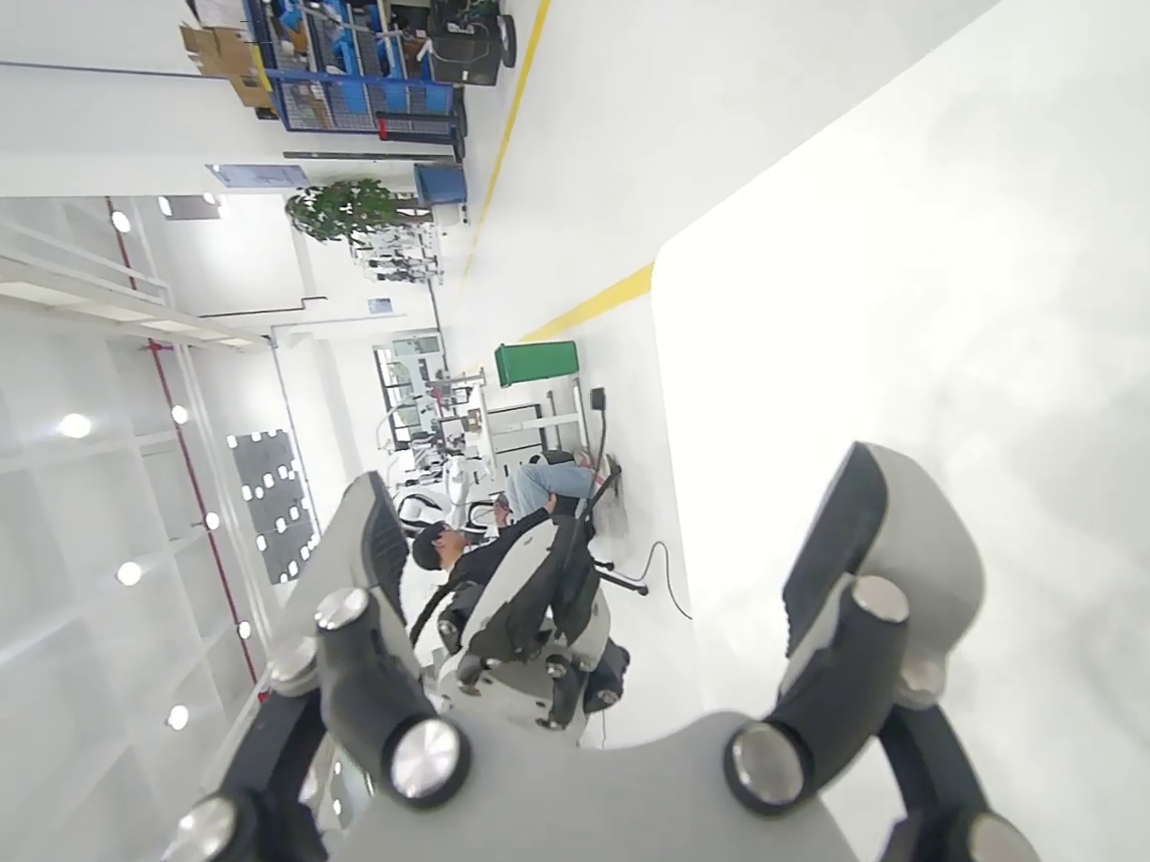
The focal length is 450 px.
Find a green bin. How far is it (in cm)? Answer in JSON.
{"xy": [542, 361], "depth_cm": 256.5}
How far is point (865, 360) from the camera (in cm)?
26.7
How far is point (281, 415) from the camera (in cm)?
580.4
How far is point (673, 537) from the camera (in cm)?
204.2
